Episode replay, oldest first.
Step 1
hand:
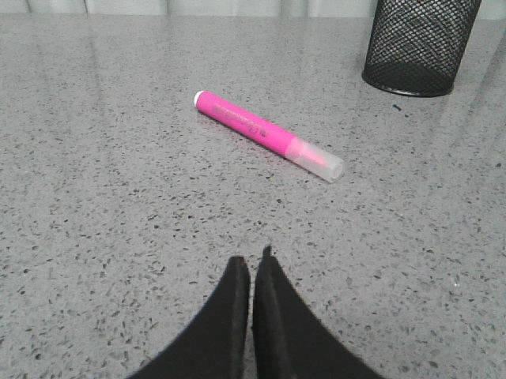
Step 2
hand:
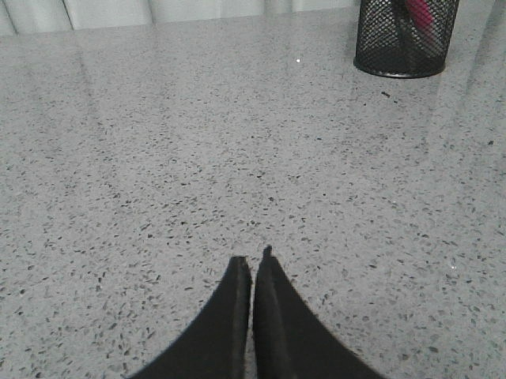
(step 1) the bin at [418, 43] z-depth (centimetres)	32.9
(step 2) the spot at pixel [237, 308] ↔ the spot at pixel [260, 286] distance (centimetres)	1.3
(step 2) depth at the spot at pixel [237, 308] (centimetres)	8.3
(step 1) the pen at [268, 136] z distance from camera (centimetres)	25.3
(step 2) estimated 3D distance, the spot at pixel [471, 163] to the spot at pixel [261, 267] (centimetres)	18.2
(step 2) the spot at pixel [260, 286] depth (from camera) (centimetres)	9.5
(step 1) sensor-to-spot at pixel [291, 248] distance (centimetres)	18.6
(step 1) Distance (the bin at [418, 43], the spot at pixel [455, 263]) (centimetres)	21.6
